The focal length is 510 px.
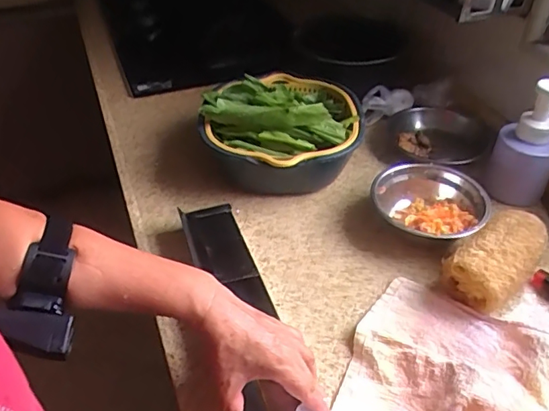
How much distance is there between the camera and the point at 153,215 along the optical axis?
721mm

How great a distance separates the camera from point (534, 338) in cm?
53.9

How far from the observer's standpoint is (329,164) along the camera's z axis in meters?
0.697

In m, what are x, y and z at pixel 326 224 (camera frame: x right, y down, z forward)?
(0.072, 0.026, 0.713)

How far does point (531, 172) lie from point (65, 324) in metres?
0.632

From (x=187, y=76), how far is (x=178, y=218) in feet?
1.829

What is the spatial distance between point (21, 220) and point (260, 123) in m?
0.381

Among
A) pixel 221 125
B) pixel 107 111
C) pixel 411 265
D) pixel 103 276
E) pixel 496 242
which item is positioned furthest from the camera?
pixel 107 111

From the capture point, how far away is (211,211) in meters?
0.694

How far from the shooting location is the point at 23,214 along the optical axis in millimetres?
417

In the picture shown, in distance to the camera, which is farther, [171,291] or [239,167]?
[239,167]

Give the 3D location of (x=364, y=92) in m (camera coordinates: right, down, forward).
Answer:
(0.158, -0.199, 0.899)

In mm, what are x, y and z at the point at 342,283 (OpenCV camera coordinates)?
(83, 96, 630)

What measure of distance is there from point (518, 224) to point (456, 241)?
74 mm

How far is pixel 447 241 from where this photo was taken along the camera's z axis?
0.626 m

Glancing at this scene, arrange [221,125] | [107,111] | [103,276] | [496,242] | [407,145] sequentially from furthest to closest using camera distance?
[107,111] → [407,145] → [221,125] → [496,242] → [103,276]

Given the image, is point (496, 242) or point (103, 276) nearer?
point (103, 276)

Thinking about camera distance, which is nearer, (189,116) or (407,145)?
(407,145)

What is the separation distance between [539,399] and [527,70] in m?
0.469

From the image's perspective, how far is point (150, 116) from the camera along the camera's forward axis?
92.5cm

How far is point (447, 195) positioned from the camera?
73.0 centimetres

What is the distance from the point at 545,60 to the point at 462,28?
0.119 metres

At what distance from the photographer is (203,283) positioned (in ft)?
1.480
